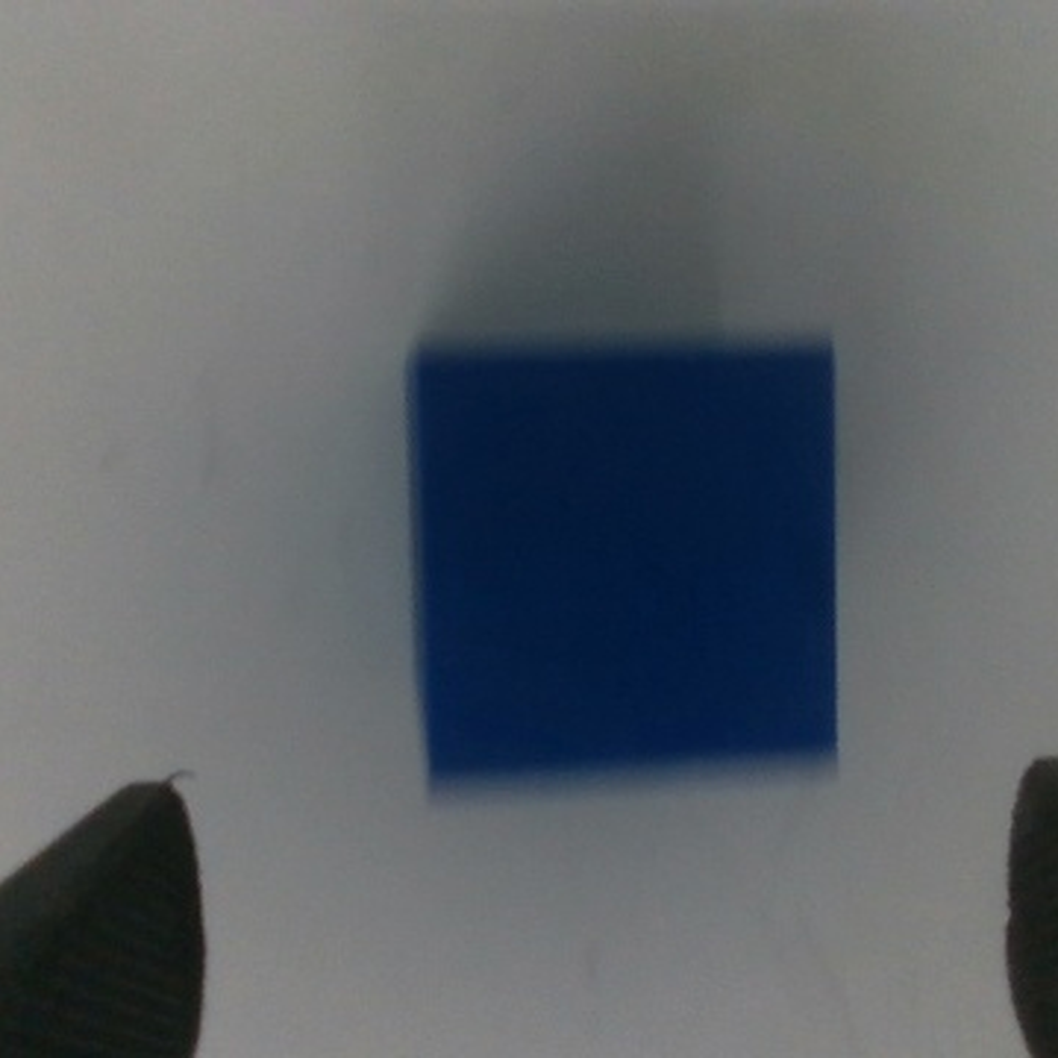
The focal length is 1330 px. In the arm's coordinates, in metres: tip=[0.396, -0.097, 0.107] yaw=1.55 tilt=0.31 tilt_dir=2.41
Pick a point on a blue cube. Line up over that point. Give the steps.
Blue cube: at (627, 559)
Going straight down, the gripper lands at: (519, 743)
Gap right in the picture ≈ 0.014 m
Gap up in the picture ≈ 0.022 m
Picture right, in the arm's axes = (cos(yaw), sin(yaw)) = (cos(1.55), sin(1.55)) = (0.021, 1.000)
Picture up, in the arm's axes = (-sin(yaw), cos(yaw)) = (-1.000, 0.021)
Move = gap right * picture right + gap up * picture up = 0.014 * (0.021, 1.000) + 0.022 * (-1.000, 0.021) = (-0.022, 0.014) m
Target = tip + move = (0.396, -0.097) + (-0.022, 0.014) = (0.374, -0.083) m
Distance to move = sqrt((-0.022)^2 + 0.014^2) = 0.026 m
Already lined up (within 0.02 m)? 0.026 >= 0.02, so no
